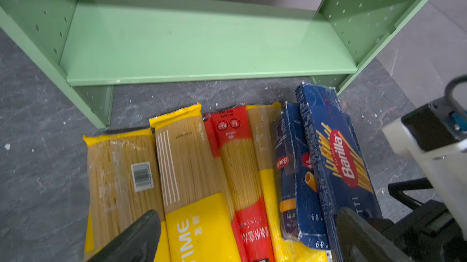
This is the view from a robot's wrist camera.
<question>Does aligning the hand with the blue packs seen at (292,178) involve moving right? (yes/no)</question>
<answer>yes</answer>
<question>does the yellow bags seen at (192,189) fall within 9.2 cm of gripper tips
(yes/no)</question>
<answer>no</answer>
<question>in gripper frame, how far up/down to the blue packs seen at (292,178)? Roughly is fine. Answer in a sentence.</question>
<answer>The gripper should go 11 cm down.</answer>
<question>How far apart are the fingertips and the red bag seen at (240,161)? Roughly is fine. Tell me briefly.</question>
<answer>22 cm from the fingertips.</answer>
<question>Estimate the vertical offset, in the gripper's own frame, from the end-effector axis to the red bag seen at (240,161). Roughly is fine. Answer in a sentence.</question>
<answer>You'd move 11 cm down.</answer>
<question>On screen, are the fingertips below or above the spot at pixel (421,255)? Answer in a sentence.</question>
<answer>In the photo, the fingertips are above the spot at pixel (421,255).</answer>
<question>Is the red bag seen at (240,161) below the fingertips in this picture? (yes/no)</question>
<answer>No.</answer>
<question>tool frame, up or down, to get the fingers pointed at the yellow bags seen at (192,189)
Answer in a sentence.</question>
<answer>The gripper should go down.</answer>
